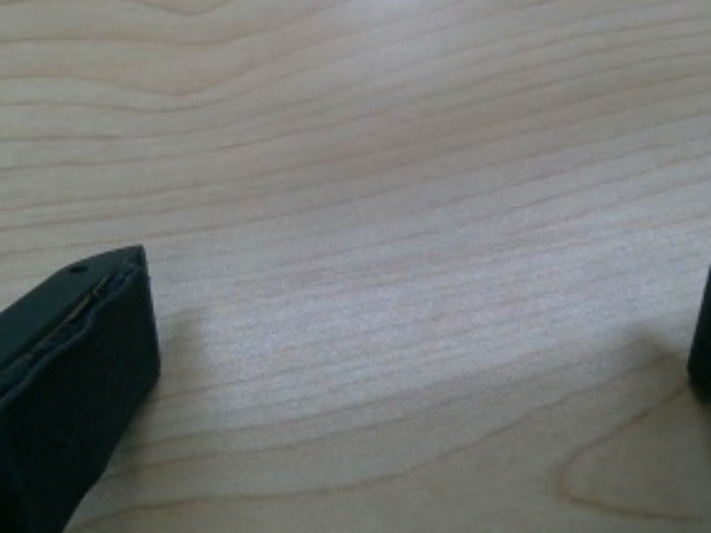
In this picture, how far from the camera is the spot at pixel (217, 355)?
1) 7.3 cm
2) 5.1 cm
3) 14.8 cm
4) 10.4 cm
4
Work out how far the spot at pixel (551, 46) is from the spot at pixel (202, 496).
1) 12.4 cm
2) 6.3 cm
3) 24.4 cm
1
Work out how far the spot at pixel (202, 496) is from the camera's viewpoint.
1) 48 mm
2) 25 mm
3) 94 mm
3
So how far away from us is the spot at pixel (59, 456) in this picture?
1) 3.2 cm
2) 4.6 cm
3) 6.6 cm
3
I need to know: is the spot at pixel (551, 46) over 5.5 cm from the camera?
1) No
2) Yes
2
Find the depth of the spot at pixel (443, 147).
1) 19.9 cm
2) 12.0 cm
2
